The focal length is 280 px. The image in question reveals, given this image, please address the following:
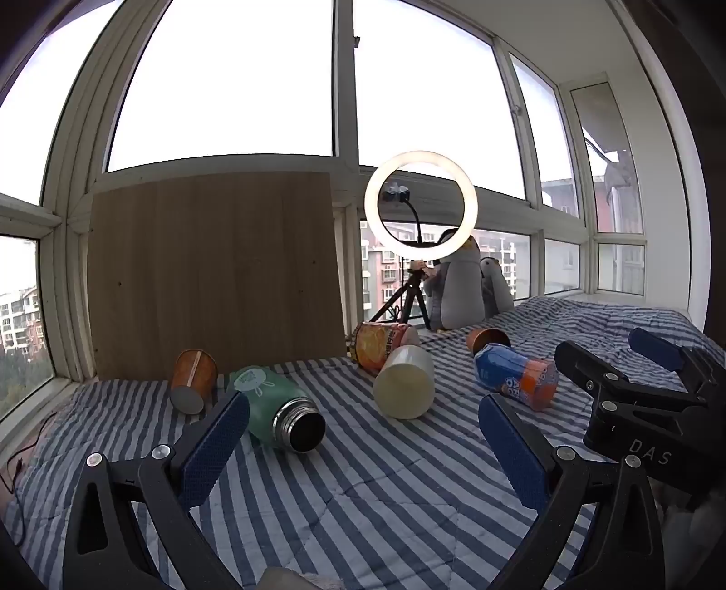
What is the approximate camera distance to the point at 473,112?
2.833ft

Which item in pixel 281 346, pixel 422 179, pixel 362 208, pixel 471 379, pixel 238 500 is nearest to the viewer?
pixel 238 500

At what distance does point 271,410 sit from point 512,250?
1138 millimetres

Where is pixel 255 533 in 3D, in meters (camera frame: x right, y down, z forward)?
(-0.082, 0.171, 0.151)

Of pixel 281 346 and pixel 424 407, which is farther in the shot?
pixel 281 346

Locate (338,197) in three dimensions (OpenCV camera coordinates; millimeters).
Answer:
(-59, -261, 622)

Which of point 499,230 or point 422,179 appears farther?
point 499,230

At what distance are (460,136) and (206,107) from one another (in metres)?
0.843

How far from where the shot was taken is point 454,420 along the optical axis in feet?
1.030

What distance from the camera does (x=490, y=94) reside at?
0.905 metres

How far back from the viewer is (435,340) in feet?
2.036

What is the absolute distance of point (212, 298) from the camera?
1.571 ft

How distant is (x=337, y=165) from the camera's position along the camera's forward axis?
61.0 cm

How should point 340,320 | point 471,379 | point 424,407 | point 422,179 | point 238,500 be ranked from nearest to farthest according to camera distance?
point 238,500, point 424,407, point 471,379, point 340,320, point 422,179

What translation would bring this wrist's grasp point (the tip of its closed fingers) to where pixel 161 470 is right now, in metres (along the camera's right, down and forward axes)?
(-0.055, 0.009, -0.079)

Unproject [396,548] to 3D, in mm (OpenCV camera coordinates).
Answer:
(23, 168, 143)

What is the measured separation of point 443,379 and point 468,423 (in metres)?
0.133

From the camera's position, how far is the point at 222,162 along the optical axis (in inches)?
19.30

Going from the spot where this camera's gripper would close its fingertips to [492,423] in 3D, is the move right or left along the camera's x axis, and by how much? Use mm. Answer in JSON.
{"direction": "right", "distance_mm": 48}

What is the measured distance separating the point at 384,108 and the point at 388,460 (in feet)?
2.878

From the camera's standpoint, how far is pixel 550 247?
3.951 ft

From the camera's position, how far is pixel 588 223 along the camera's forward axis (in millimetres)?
1321

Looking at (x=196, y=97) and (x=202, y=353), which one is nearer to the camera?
(x=202, y=353)

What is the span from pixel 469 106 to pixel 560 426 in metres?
1.146

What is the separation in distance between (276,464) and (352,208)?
57.5 centimetres

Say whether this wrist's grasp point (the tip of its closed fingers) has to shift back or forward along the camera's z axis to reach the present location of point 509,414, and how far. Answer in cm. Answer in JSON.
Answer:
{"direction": "back", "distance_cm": 4.7}

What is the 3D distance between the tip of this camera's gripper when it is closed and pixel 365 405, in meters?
0.248
